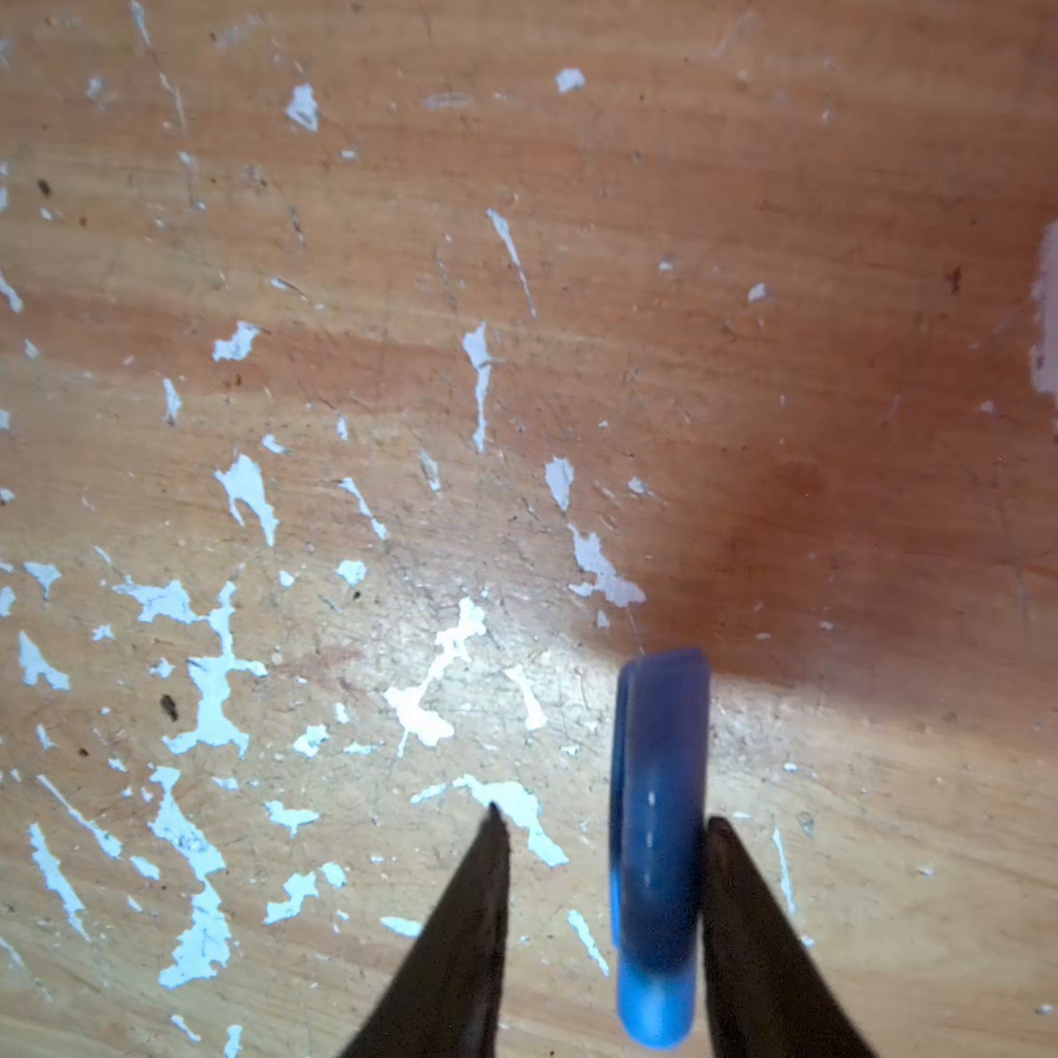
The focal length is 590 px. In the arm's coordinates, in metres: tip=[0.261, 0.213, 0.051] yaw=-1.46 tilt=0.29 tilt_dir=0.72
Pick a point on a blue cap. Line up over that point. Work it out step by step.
Blue cap: at (661, 826)
Where the gripper would land: (598, 850)
Error right in the image ≈ 0.010 m
Error up in the image ≈ 0.012 m
Image right, in the arm's axes = (cos(yaw), sin(yaw)) = (cos(-1.46), sin(-1.46)) = (0.111, -0.994)
Image up, in the arm's axes = (-sin(yaw), cos(yaw)) = (0.994, 0.111)
Move = error right * image right + error up * image up = 0.010 * (0.111, -0.994) + 0.012 * (0.994, 0.111) = (0.013, -0.009) m
New position = tip + move = (0.261, 0.213) + (0.013, -0.009) = (0.274, 0.204) m
Length of the move = sqrt(0.013^2 + (-0.009)^2) = 0.016 m
Lined up before the move (within 0.02 m)? 0.016 < 0.02, so yes
